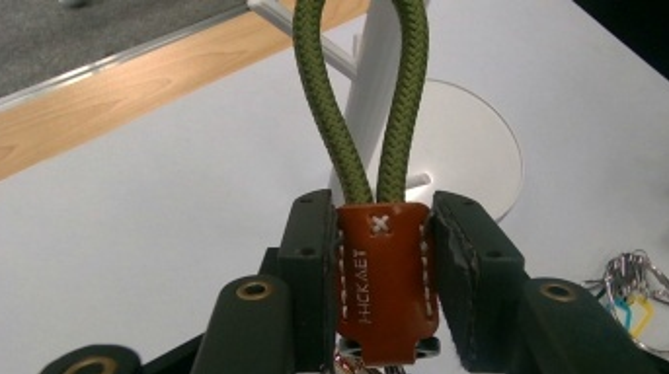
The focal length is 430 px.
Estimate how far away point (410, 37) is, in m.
0.10
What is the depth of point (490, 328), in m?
0.08
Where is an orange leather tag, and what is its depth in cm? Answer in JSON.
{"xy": [387, 291], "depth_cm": 9.7}
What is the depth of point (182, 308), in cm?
30.7
